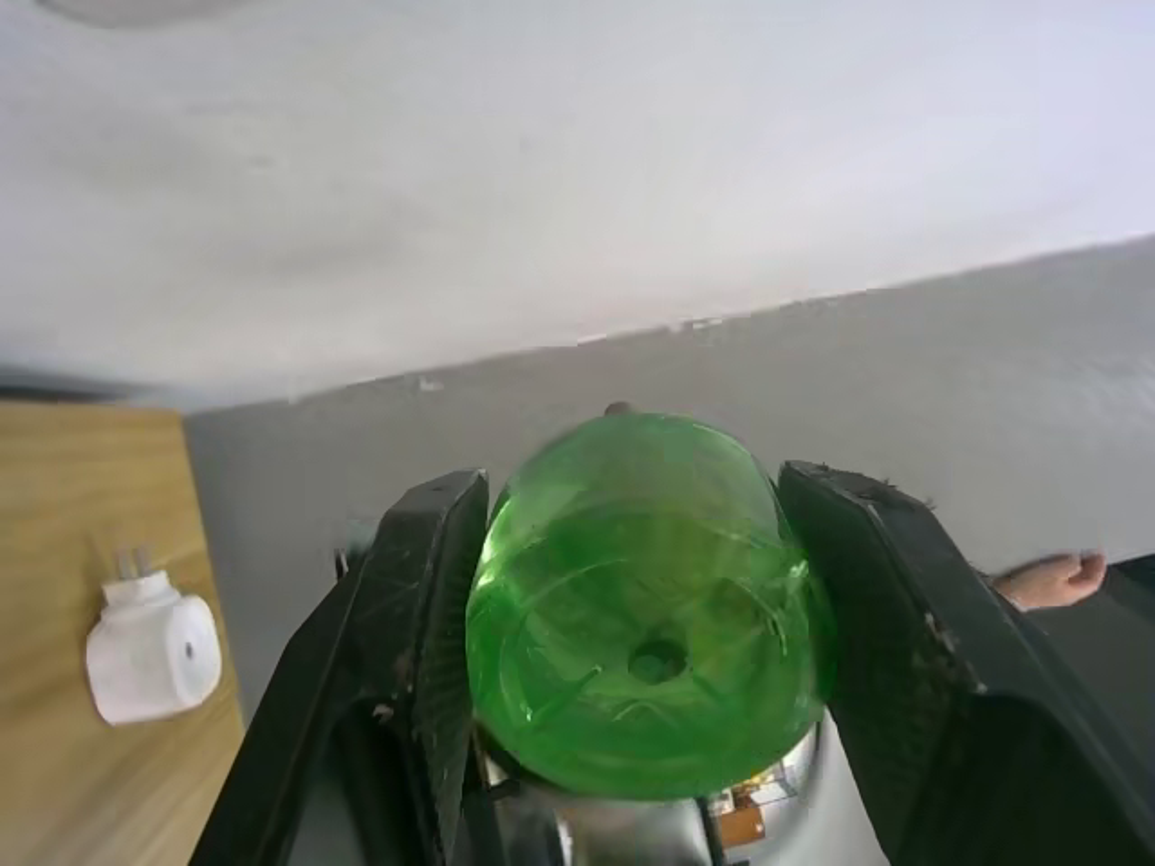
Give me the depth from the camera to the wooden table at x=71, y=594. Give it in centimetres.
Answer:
34.2 centimeters.
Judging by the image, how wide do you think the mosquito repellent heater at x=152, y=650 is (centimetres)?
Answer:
Around 6.4 centimeters, I'd say.
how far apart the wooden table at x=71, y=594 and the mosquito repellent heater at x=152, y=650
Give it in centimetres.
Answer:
I'd say 4.7 centimeters.
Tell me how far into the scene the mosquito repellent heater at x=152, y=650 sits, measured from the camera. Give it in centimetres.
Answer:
Depth: 34.9 centimeters.
